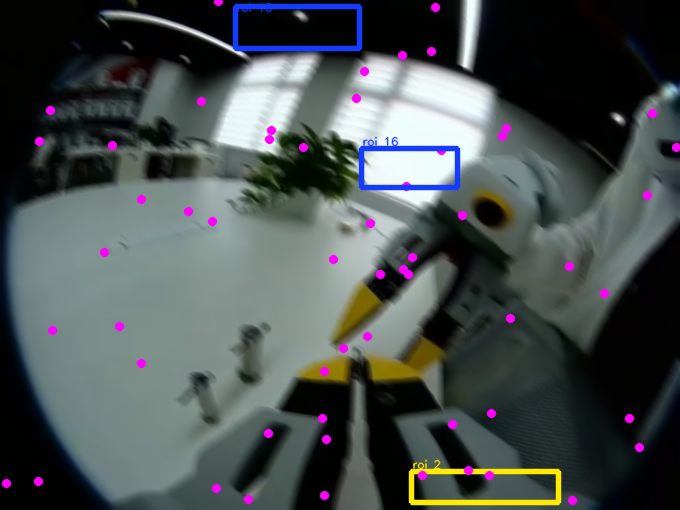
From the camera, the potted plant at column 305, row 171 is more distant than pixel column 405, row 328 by 14.8 in.
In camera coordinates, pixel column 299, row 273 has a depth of 17.6 in.
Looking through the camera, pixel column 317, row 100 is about 90.8 in away.
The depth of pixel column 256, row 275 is 15.0 in.
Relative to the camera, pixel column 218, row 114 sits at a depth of 114.0 in.
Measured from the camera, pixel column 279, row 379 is 8.3 in away.
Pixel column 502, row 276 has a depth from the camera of 5.8 in.
